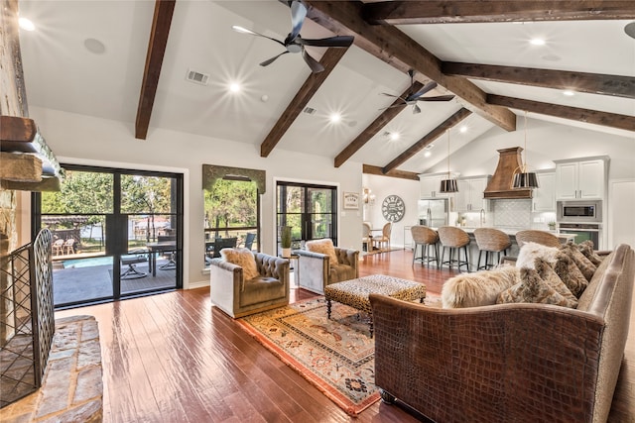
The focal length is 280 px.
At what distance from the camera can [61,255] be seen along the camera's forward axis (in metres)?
4.09

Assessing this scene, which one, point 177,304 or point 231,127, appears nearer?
point 177,304

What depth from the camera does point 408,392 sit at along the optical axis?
6.05 feet

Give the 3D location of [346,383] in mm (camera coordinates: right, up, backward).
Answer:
(234, -1379, -2258)

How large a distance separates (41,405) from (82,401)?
17cm

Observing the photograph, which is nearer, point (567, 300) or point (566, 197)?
point (567, 300)

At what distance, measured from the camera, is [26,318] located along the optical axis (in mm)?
2076

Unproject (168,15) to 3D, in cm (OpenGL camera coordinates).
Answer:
(-157, 207, -297)

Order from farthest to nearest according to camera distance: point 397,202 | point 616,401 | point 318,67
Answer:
1. point 397,202
2. point 318,67
3. point 616,401

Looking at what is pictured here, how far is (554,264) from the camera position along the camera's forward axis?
201 centimetres

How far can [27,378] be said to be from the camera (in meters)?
1.52

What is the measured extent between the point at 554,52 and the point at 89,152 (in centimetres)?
635

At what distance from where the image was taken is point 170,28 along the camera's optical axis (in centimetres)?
322

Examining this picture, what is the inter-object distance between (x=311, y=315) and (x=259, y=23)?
3.81 metres

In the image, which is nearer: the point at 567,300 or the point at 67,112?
the point at 567,300

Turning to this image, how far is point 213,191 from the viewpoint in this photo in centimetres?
547

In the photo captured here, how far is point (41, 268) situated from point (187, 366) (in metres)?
1.40

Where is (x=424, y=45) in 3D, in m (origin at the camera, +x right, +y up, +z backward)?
(1.62, 2.53, -4.30)

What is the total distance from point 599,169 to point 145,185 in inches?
359

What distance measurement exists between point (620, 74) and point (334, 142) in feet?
15.2

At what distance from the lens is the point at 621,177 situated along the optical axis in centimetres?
609

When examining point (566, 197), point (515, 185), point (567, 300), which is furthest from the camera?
point (566, 197)

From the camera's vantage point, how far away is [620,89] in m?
3.48
